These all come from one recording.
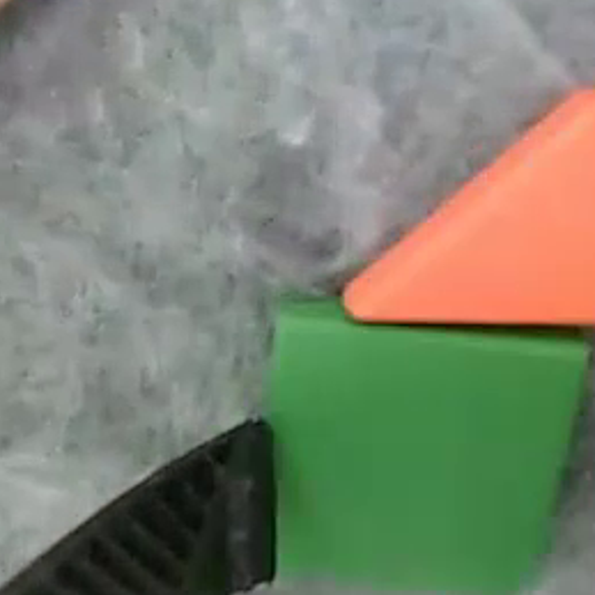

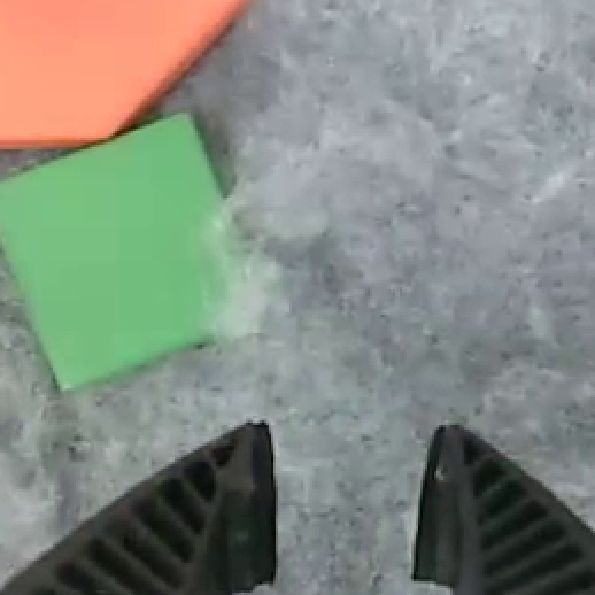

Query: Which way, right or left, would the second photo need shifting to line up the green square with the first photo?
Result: right
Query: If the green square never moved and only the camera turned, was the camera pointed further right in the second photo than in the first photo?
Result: yes
